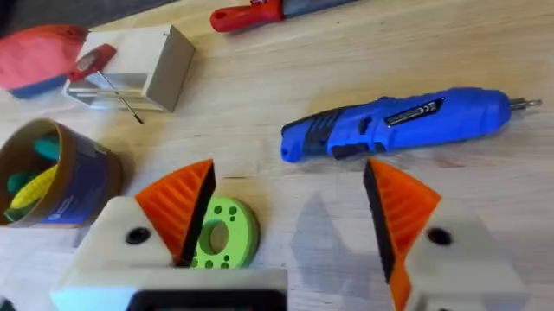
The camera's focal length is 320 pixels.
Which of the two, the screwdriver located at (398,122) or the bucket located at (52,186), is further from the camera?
The bucket lies farther out.
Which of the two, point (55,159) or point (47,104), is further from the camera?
Point (47,104) lies farther out.
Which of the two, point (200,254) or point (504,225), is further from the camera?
Point (200,254) lies farther out.
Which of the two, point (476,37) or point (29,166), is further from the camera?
Point (29,166) lies farther out.
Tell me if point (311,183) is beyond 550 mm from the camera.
No
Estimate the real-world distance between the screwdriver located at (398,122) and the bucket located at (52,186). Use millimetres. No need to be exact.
Somewhere around 369 mm.
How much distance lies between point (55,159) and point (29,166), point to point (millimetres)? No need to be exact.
About 59 mm apart.
